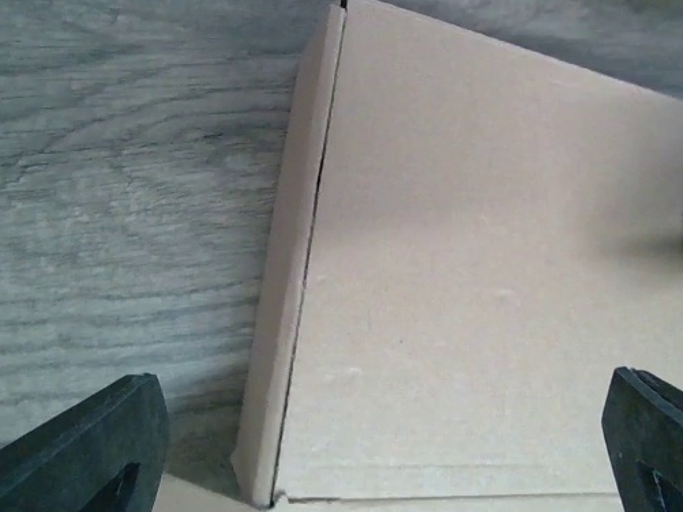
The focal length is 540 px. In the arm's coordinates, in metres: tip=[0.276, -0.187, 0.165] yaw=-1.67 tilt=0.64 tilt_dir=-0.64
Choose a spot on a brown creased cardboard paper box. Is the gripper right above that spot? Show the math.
Brown creased cardboard paper box: pixel (488, 198)
Going straight down, the gripper lands at: (287, 338)
Gap right in the picture ~ 0.077 m
Gap up in the picture ~ 0.050 m
Picture right, in the arm's axes = (cos(yaw), sin(yaw)) = (cos(-1.67), sin(-1.67)) = (-0.099, -0.995)
Picture up, in the arm's axes = (-sin(yaw), cos(yaw)) = (0.995, -0.099)
Move = gap right * picture right + gap up * picture up = 0.077 * (-0.099, -0.995) + 0.050 * (0.995, -0.099) = (0.042, -0.082) m
Goal = tip + move = (0.276, -0.187) + (0.042, -0.082) = (0.318, -0.269) m
Distance to move = sqrt(0.042**2 + (-0.082)**2) = 0.092 m
Lined up (within 0.02 m)? 0.092 >= 0.02, so no
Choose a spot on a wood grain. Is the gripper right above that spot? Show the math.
Wood grain: pixel (130, 17)
Going straight down, the gripper lands at: (287, 338)
Gap right in the picture ~ -0.058 m
Gap up in the picture ~ 0.132 m
Picture right, in the arm's axes = (cos(yaw), sin(yaw)) = (cos(-1.67), sin(-1.67)) = (-0.099, -0.995)
Picture up, in the arm's axes = (-sin(yaw), cos(yaw)) = (0.995, -0.099)
Move = gap right * picture right + gap up * picture up = -0.058 * (-0.099, -0.995) + 0.132 * (0.995, -0.099) = (0.137, 0.045) m
Goal = tip + move = (0.276, -0.187) + (0.137, 0.045) = (0.413, -0.142) m
Distance to move = sqrt(0.137**2 + 0.045**2) = 0.144 m
Lined up (within 0.02 m)? 0.144 >= 0.02, so no
